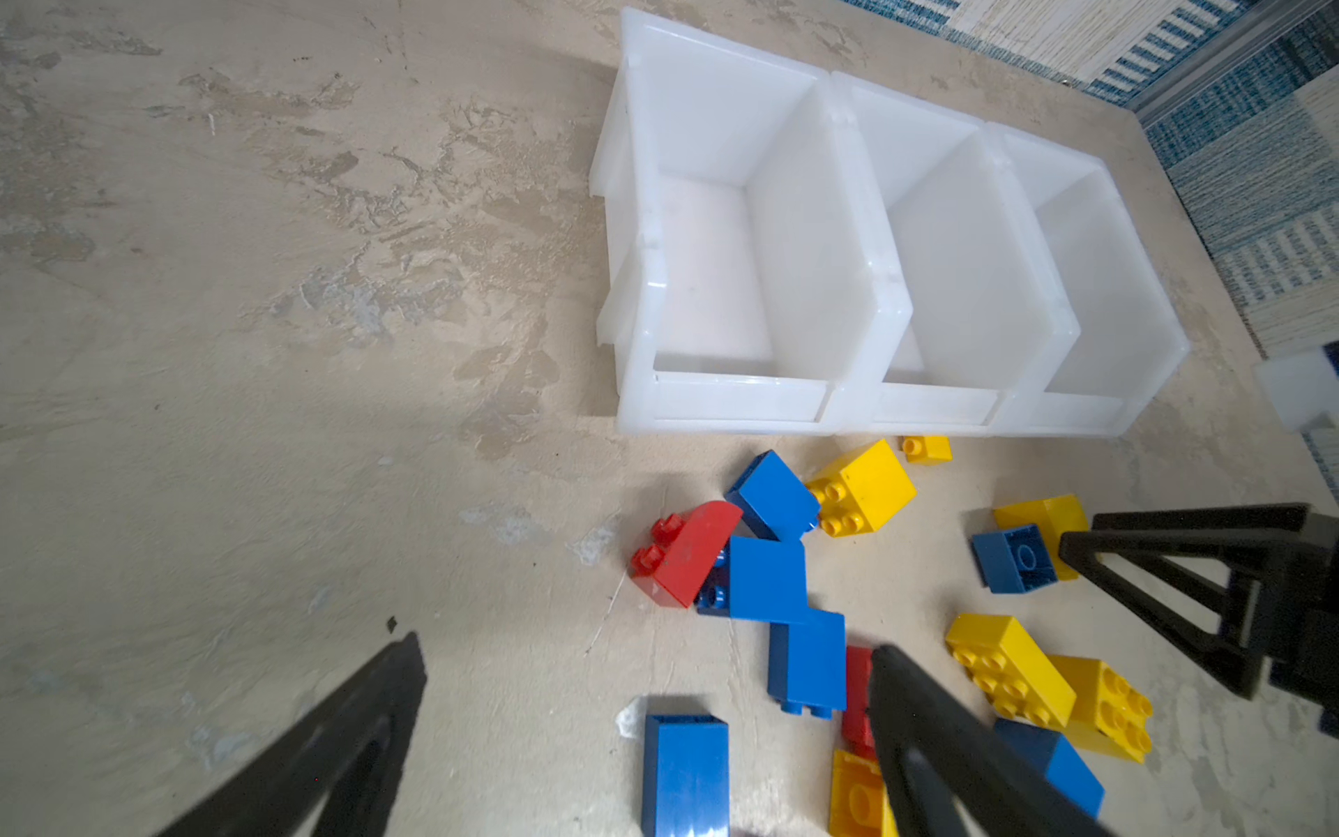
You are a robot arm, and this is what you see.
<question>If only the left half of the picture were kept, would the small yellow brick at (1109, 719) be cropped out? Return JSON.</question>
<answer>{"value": "yes"}</answer>
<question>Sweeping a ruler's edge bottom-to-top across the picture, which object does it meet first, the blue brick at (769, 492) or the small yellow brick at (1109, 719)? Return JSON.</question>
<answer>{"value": "the small yellow brick"}</answer>
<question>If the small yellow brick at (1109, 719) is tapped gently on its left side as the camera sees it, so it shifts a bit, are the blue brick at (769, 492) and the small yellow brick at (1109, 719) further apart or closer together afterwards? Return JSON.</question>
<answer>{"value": "further apart"}</answer>
